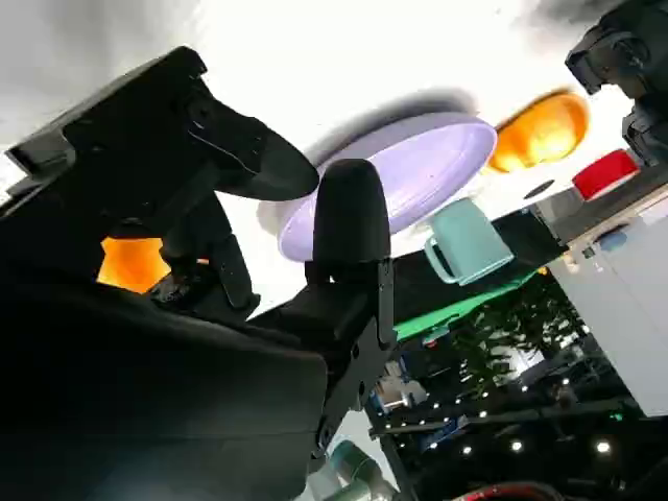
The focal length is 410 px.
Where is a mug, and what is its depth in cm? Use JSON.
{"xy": [474, 251], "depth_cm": 50.1}
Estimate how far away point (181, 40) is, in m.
0.153
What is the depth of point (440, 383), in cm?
406.8
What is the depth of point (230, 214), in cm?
29.2
